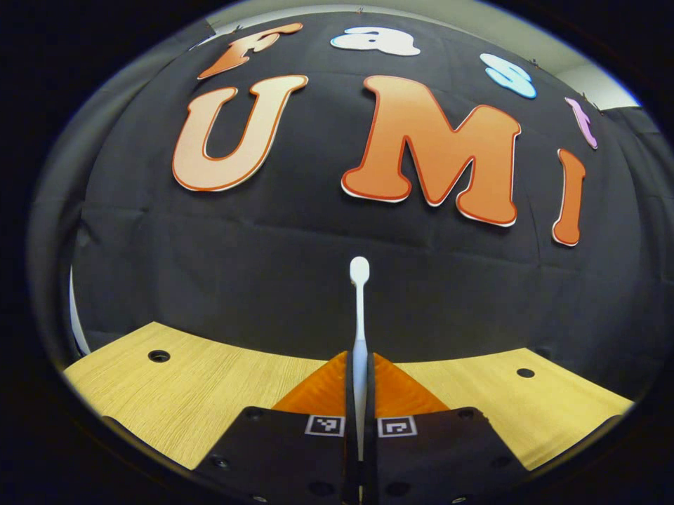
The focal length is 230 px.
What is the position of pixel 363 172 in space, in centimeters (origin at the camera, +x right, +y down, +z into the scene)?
(4.4, -16.4, 37.7)

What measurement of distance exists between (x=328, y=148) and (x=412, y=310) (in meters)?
0.398

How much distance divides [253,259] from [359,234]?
0.207m

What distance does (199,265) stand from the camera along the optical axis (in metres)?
0.406

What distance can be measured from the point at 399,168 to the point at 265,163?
246 millimetres

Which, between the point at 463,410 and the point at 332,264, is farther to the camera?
the point at 332,264

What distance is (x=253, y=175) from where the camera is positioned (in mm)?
379

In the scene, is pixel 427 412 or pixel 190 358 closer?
pixel 427 412

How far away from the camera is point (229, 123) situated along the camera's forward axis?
0.358 meters

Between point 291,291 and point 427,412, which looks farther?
point 291,291

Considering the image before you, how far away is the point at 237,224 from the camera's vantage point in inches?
15.53

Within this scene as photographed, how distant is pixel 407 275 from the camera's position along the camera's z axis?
417 millimetres

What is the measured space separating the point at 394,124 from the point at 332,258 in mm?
317

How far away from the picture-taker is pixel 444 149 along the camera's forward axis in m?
0.362

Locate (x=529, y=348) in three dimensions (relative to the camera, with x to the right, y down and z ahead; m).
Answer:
(0.646, 0.374, 0.483)

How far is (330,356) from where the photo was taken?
45.2 centimetres

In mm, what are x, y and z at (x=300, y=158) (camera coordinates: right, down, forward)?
(-69, -193, 375)

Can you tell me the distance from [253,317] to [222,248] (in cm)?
17.0

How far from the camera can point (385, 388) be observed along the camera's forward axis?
3.64 inches

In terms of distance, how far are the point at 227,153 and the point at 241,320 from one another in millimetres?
388

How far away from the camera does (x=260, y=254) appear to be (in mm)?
405
